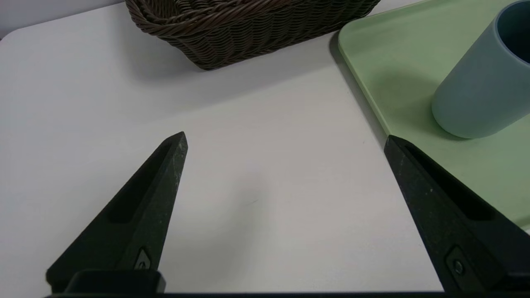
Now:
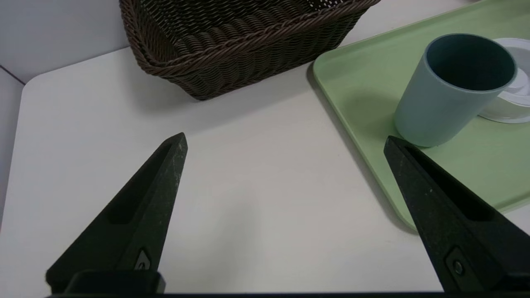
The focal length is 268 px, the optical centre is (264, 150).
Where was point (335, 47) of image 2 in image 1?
[365, 15]
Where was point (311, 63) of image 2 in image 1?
[336, 32]
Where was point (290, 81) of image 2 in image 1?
[311, 52]
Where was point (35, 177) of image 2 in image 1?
[14, 148]
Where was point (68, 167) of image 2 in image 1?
[52, 139]
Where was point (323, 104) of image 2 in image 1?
[348, 82]
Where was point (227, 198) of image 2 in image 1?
[234, 185]
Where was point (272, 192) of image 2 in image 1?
[286, 181]
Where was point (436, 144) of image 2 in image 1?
[479, 136]
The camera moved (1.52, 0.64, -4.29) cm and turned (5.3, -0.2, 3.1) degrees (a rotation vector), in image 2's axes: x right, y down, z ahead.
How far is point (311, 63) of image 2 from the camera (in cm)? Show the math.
Match in image 1: (336, 32)
Lens distortion: small
With the camera's turn undone = (336, 32) rotated by (-5.3, 0.2, -3.1) degrees = (329, 57)
Shift in x = 329 - 311 = 18 px
Pixels from centre = 329 - 264 = 65 px
Depth = (focal length * move right - pixels from centre * move ahead) / shift = (268 * 1.52 - 65 * (-4.29)) / 18 = (407.36 - (-278.85)) / 18 = 686.21 / 18 = 38.1 cm
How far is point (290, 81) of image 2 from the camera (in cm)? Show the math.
Match in image 1: (311, 52)
Lens distortion: small
With the camera's turn undone = (311, 52) rotated by (-5.3, 0.2, -3.1) degrees = (306, 77)
Shift in x = 306 - 290 = 16 px
Pixels from centre = 306 - 264 = 42 px
Depth = (focal length * move right - pixels from centre * move ahead) / shift = (268 * 1.52 - 42 * (-4.29)) / 16 = (407.36 - (-180.18)) / 16 = 587.54 / 16 = 36.7 cm
